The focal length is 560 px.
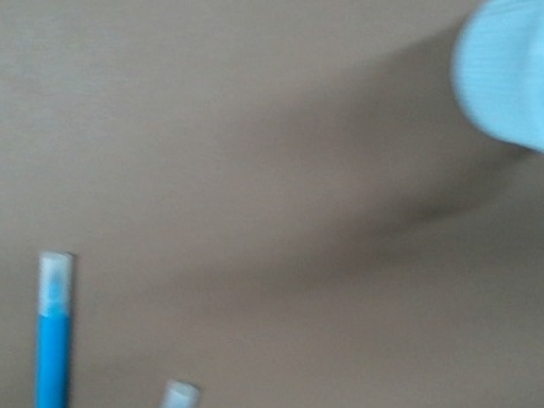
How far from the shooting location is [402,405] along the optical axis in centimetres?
33.5

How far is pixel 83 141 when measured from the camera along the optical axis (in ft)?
0.973

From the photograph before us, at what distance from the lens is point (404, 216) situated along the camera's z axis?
0.307 meters

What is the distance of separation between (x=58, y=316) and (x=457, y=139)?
24.1 centimetres

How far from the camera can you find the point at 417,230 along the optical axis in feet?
1.014

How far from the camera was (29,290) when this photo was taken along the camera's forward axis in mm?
316

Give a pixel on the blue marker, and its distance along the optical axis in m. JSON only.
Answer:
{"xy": [52, 349], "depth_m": 0.317}

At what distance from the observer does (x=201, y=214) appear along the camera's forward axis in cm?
30.6

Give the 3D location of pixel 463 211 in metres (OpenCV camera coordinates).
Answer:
(0.104, 0.005, 0.307)

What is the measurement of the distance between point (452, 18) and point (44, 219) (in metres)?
0.239

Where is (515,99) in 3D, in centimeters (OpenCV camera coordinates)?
(9.4, -4.0, 21.9)

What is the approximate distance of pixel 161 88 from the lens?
0.954 feet

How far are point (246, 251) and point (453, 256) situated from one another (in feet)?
0.378

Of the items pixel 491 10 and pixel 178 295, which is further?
pixel 178 295

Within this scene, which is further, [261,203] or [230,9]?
[261,203]

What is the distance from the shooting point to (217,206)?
0.305 m

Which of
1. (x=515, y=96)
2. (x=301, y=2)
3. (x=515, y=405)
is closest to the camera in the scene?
(x=515, y=96)

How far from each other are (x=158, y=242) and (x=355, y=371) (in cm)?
13.8
